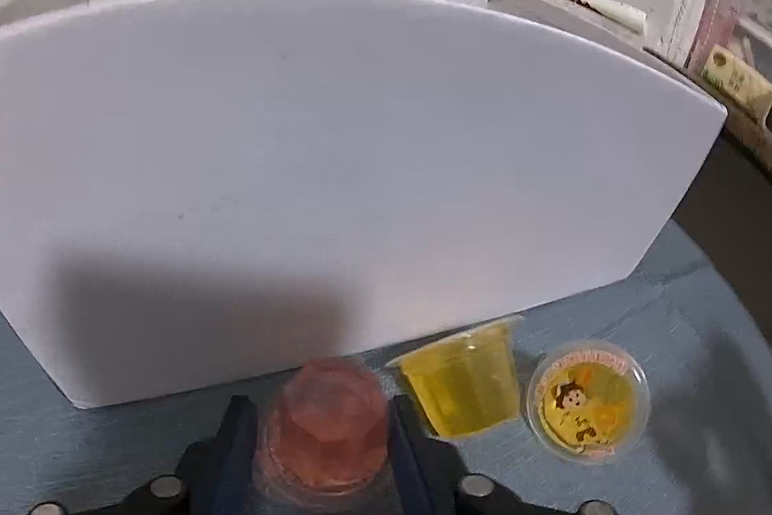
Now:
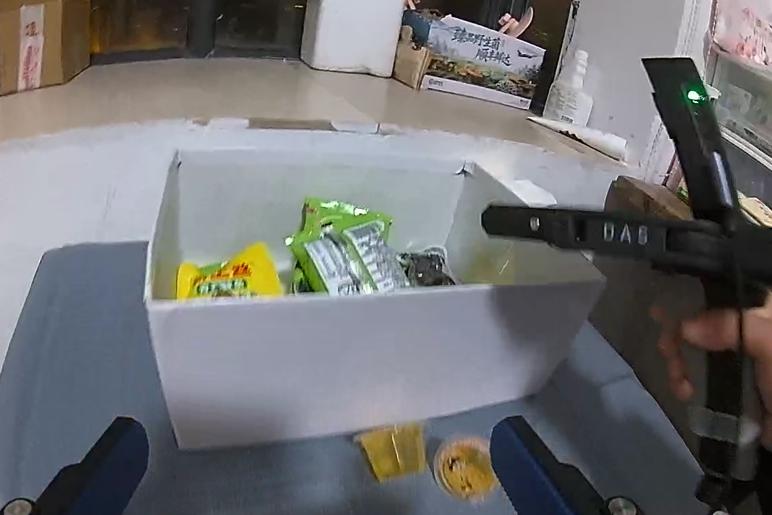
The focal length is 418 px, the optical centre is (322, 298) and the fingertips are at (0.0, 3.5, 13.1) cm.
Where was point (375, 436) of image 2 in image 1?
[428, 356]
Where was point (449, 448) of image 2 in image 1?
[556, 367]
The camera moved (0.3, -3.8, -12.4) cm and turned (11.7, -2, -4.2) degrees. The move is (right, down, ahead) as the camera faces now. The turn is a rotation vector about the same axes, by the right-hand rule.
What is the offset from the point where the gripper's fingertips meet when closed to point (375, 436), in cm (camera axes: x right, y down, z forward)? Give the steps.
Same point in image 1: (428, 356)
Lens distortion: small
With the camera's turn undone = (428, 356) rotated by (-11.7, 2, 4.2) degrees = (442, 457)
Parallax in x = 442 - 375 = 67 px
Pixels from centre = 442 - 322 = 120 px
Depth = (focal length × move right - pixels from centre × move ahead) / parallax = (418 × 0.3 - 120 × (-12.4)) / 67 = (125.4 - (-1488)) / 67 = 1613.4 / 67 = 24.1 cm
Right of the camera ≈ 3.2 cm
Down from the camera ≈ 8.3 cm
Offset = (right, down, depth) - fingertips = (3.2, 8.3, 24.1) - (0.0, 3.5, 13.1) = (3.2, 4.8, 11.0) cm
Between the fingers? no
